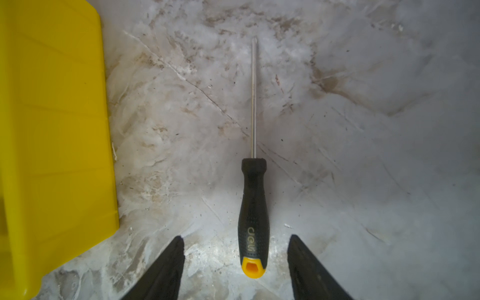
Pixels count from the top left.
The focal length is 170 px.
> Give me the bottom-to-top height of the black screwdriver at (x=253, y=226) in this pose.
~2.6 centimeters
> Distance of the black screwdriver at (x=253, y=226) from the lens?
~12.7 centimeters
